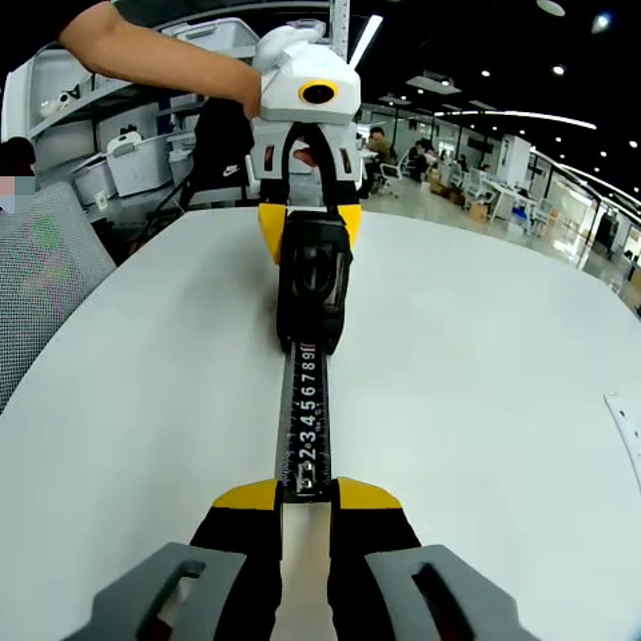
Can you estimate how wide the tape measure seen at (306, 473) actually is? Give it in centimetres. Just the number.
2.0
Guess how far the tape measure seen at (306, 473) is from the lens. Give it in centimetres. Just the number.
11.9
